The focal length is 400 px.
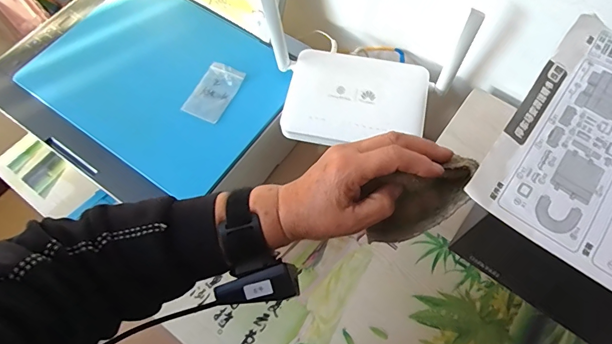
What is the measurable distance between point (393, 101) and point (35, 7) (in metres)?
1.082

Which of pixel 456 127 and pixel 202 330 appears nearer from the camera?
pixel 456 127

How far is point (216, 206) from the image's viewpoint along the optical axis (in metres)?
0.350

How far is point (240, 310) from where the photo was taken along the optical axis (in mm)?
627

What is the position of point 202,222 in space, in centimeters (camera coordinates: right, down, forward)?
(-8.7, 4.2, 34.7)

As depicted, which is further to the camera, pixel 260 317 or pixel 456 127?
pixel 260 317

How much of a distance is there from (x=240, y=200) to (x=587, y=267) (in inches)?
10.39

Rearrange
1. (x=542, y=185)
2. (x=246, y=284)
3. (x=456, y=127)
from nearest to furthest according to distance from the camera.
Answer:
1. (x=542, y=185)
2. (x=246, y=284)
3. (x=456, y=127)

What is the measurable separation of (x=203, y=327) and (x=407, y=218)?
40.6cm

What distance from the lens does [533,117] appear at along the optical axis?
0.993ft

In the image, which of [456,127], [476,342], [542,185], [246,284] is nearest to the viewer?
[542,185]

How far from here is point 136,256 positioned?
0.335 metres

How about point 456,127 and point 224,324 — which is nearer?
point 456,127

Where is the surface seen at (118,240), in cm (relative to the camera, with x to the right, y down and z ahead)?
(-15.1, 5.5, 33.2)

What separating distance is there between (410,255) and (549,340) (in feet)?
0.748

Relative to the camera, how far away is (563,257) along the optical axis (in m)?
0.269

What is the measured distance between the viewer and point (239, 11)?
2.085 ft

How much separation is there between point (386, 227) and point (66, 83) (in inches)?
21.00

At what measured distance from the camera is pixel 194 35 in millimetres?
631

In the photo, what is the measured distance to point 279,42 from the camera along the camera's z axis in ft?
1.749

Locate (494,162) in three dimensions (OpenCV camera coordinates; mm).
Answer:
(140, -7, 291)

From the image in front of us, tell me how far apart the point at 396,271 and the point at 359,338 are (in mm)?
113

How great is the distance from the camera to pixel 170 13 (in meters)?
0.645
